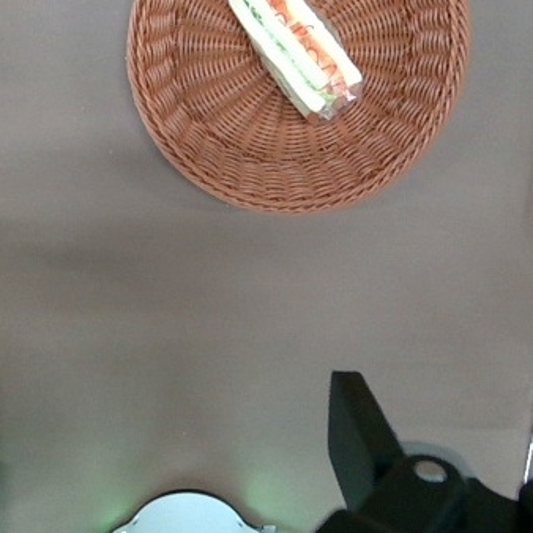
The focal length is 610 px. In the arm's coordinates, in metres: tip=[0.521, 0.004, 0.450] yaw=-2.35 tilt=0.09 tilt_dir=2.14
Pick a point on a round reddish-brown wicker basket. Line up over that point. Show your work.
Round reddish-brown wicker basket: pixel (197, 114)
Spot straight below the gripper: (192, 127)
Error right in the image ≈ 0.004 m
Error up in the image ≈ 0.011 m
Image right, in the arm's axes = (cos(yaw), sin(yaw)) = (cos(-2.35), sin(-2.35)) = (-0.703, -0.711)
Image up, in the arm's axes = (-sin(yaw), cos(yaw)) = (0.711, -0.703)
Move = error right × image right + error up × image up = 0.004 × (-0.703, -0.711) + 0.011 × (0.711, -0.703) = (0.005, -0.011) m
Goal = tip + move = (0.521, 0.004) + (0.005, -0.011) = (0.526, -0.007) m
Distance to move = √(0.005² + (-0.011)²) = 0.012 m
Lined up before moving (within 0.02 m)? 0.012 < 0.02, so yes
